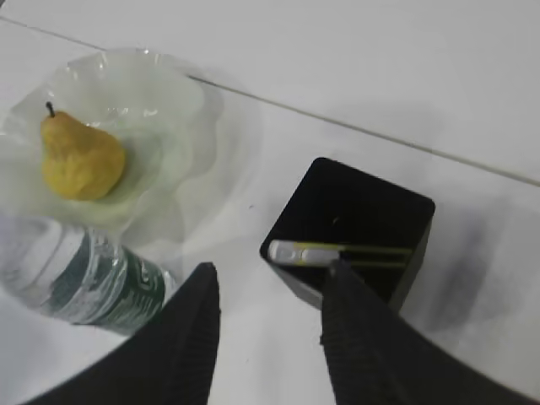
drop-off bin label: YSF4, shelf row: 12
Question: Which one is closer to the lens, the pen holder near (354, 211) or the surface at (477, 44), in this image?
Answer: The pen holder near (354, 211).

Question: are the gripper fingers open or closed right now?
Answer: open

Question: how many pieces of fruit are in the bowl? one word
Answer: one

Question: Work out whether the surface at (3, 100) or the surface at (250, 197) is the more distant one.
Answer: The surface at (3, 100).

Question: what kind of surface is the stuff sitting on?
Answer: a plain white surface

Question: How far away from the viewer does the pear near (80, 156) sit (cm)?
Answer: Around 37.4 cm.

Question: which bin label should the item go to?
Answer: YSF4

